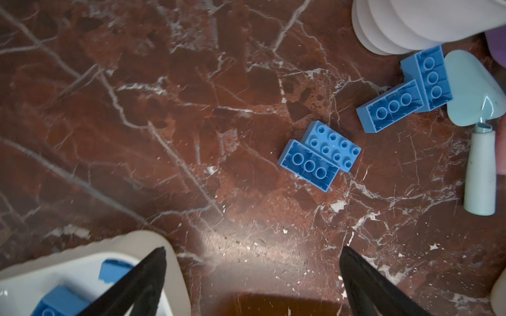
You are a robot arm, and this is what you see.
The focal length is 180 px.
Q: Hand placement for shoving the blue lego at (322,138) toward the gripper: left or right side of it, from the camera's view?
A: Right
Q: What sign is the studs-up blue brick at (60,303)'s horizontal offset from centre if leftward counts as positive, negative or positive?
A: Positive
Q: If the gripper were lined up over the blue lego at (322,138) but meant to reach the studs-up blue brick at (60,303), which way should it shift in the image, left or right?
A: Left
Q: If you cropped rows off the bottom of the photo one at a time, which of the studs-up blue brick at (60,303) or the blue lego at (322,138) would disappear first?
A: The studs-up blue brick
